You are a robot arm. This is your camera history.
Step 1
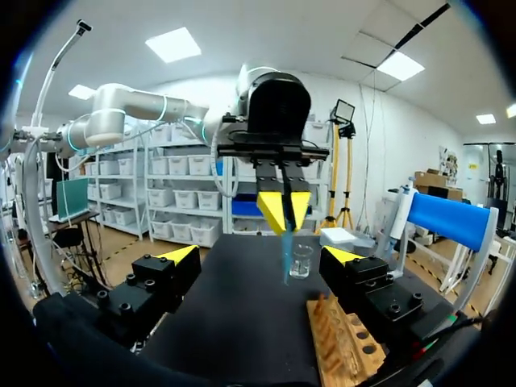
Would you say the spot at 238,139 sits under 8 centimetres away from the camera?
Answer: No
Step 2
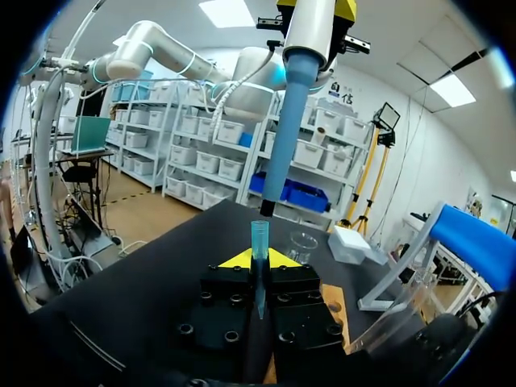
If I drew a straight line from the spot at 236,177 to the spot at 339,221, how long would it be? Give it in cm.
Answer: 126
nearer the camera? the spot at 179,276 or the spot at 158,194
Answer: spot at 179,276
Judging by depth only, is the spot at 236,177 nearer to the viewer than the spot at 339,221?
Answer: No
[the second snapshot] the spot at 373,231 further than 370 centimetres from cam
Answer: No
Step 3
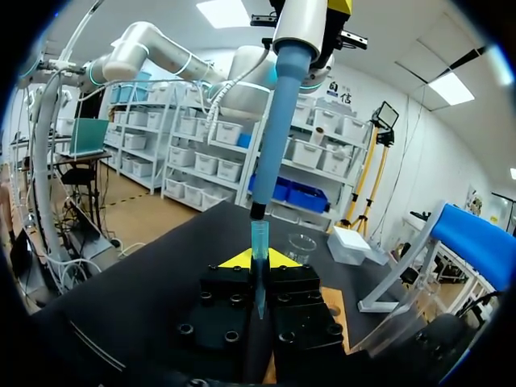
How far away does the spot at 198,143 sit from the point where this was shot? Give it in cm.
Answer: 241
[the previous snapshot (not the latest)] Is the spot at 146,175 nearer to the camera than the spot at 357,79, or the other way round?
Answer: spot at 357,79
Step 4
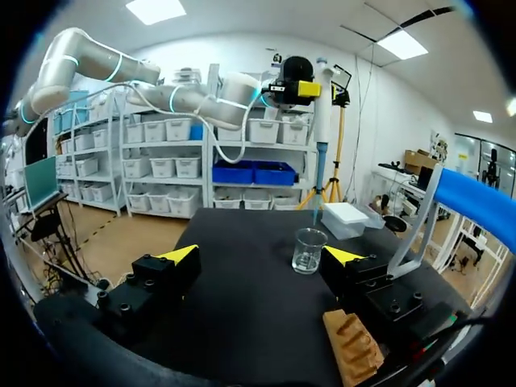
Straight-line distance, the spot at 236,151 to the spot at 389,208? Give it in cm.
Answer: 239
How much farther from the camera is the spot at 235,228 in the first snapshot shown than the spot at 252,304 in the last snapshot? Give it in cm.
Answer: 184
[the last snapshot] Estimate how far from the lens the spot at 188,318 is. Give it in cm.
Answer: 19
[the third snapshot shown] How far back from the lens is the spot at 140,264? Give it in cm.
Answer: 24
